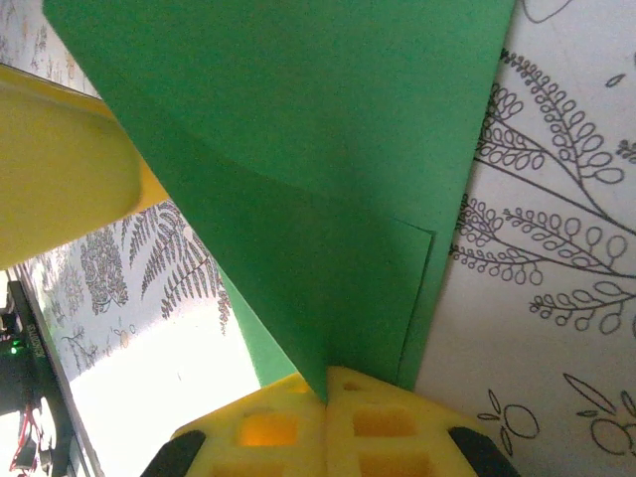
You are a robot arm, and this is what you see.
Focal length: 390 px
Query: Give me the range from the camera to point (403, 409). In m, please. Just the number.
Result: 0.070
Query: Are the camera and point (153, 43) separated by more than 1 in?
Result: yes
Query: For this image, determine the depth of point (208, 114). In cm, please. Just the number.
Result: 7.5
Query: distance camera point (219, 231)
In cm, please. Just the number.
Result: 7.6
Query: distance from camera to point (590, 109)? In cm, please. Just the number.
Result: 5.8
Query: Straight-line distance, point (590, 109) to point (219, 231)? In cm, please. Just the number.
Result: 6.6
